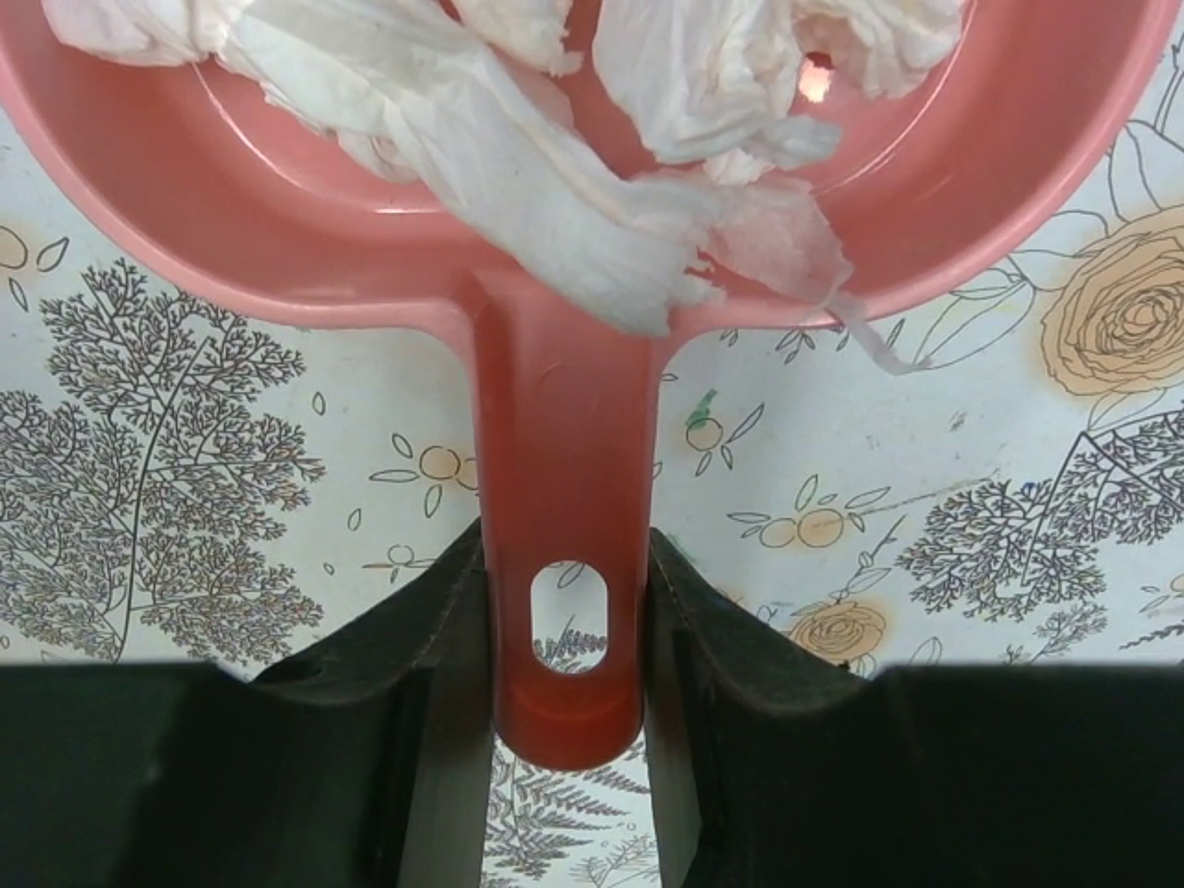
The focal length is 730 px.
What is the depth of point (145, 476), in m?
0.163
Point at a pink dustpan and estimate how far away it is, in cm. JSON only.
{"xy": [208, 184], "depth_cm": 10.6}
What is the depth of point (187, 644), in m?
0.200
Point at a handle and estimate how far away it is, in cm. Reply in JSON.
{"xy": [565, 387], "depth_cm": 10.5}
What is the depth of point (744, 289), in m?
0.097
